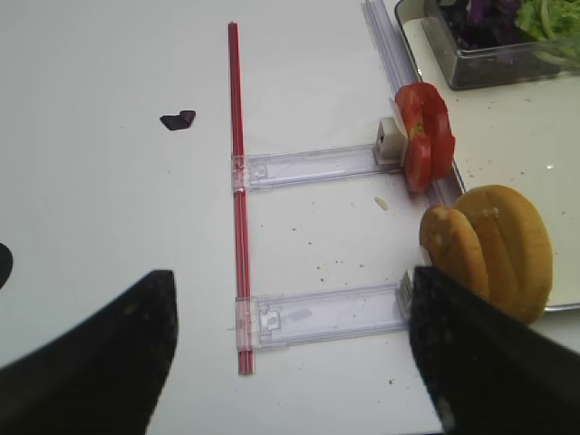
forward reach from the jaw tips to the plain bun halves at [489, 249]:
14 cm
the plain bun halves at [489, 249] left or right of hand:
right
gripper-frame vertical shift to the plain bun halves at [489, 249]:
6 cm down
